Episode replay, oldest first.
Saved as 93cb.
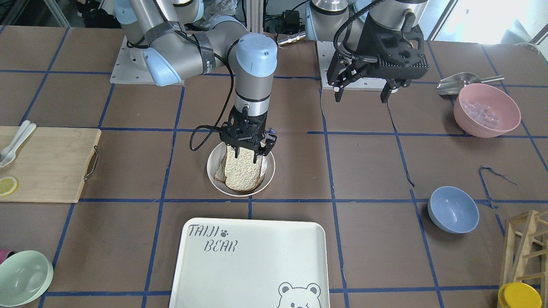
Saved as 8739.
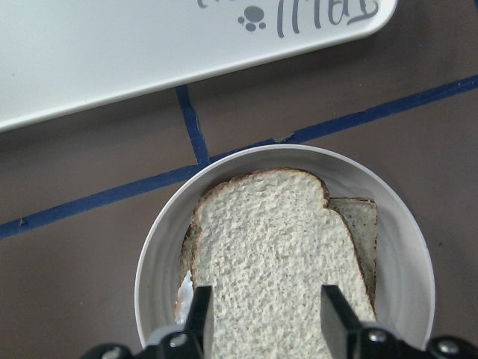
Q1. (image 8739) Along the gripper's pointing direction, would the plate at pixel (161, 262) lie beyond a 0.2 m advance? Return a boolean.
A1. false

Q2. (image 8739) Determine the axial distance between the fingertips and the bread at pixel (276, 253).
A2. 0.054 m

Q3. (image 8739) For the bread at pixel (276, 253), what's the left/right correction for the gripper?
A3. 0.010 m right

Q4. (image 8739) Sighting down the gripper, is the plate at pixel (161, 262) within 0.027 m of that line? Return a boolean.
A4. false

